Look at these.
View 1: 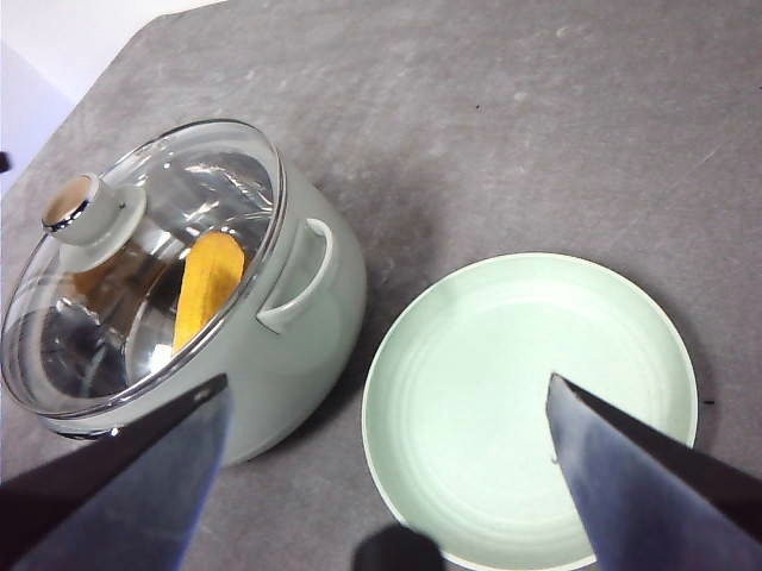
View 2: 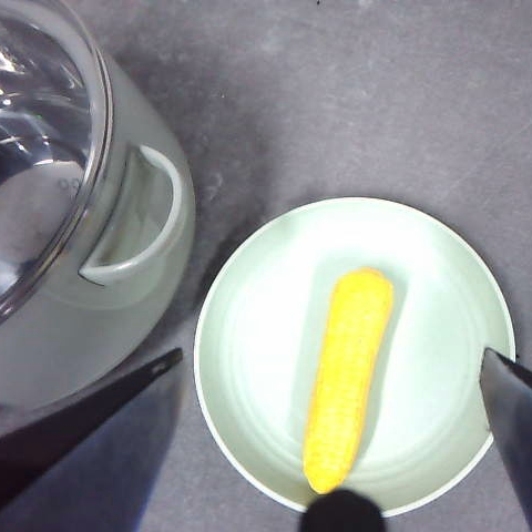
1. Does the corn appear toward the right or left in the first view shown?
Left.
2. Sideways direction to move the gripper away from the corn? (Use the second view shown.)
Left.
